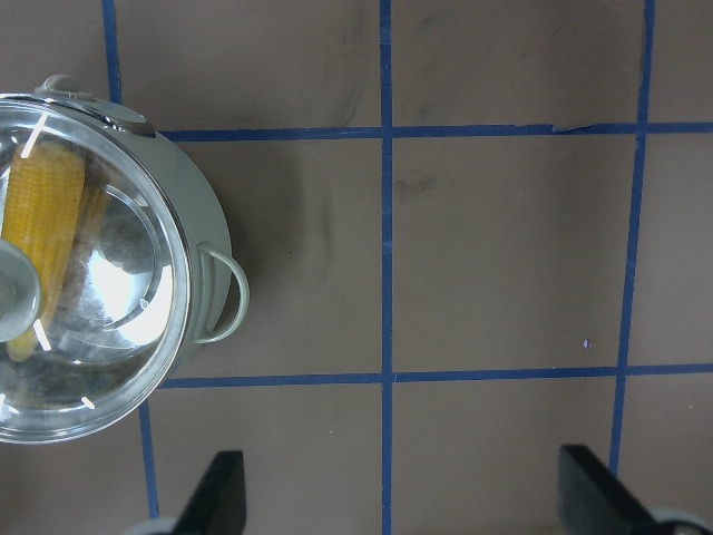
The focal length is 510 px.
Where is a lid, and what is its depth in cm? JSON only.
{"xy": [95, 262], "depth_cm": 43.0}
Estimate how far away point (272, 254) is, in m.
0.49
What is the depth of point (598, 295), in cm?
50.6
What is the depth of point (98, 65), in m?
0.46
